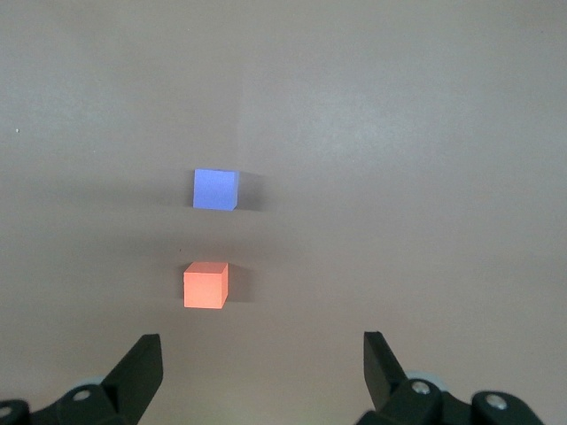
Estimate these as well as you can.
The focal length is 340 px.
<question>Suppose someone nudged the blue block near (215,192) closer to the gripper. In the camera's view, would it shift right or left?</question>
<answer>right</answer>
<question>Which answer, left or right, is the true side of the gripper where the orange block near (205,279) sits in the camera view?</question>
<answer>left</answer>
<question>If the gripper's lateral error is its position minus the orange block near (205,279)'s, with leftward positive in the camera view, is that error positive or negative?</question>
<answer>negative</answer>
